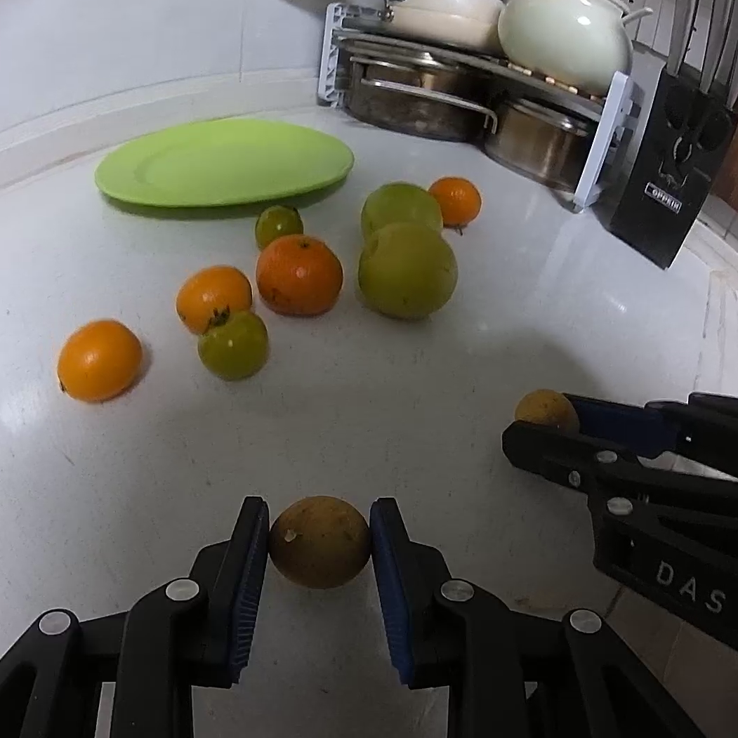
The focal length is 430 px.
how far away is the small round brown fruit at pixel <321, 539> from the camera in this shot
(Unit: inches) around 4.2 in
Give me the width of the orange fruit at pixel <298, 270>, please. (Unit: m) around 0.041 m
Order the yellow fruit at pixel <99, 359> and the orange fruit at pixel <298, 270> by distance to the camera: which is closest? the yellow fruit
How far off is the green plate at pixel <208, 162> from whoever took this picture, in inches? around 13.3 in
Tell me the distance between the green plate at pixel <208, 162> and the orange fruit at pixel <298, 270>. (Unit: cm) around 23.1 cm
